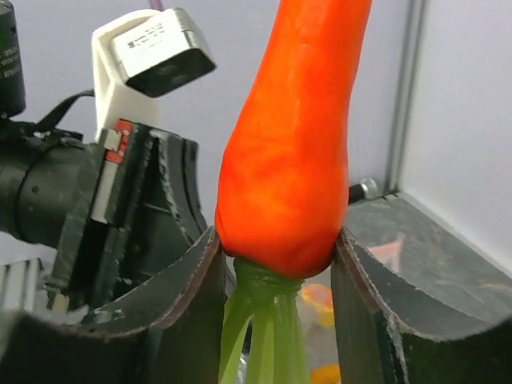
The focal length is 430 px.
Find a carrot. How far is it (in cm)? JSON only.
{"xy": [282, 196], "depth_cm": 11.6}
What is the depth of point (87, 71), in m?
0.623
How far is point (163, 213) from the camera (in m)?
0.217
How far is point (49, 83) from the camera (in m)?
0.610
